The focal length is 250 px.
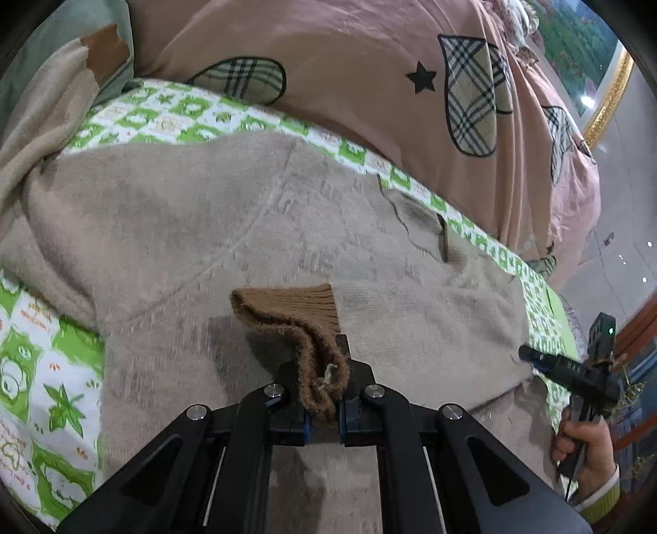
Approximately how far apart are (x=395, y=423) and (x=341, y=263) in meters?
0.13

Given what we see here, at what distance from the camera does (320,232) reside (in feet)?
0.62

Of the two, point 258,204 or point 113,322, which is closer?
point 113,322

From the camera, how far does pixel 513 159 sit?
0.28m

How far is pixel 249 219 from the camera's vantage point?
163mm

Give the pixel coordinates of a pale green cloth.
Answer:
(37,37)

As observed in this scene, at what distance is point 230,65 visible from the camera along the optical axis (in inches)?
7.78

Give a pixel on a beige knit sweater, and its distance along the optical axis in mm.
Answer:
[184, 229], 137 mm

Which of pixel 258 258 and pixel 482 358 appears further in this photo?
pixel 482 358

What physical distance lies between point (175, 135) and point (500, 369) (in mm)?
420

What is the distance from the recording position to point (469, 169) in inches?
11.91

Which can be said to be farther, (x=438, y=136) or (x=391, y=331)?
(x=438, y=136)

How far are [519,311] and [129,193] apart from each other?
1.608ft

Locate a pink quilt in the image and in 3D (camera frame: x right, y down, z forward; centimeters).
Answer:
(349, 70), at (2.7, -22.1, 20.7)

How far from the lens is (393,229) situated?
0.24 metres

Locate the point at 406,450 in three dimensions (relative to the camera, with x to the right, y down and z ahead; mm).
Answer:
(22, 47, 53)

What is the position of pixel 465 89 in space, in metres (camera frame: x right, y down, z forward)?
(0.171, -0.225, 0.210)

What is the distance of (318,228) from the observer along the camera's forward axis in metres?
0.19

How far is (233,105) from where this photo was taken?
8.74 inches

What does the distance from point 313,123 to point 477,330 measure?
0.31m

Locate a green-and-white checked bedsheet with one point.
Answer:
(46, 369)
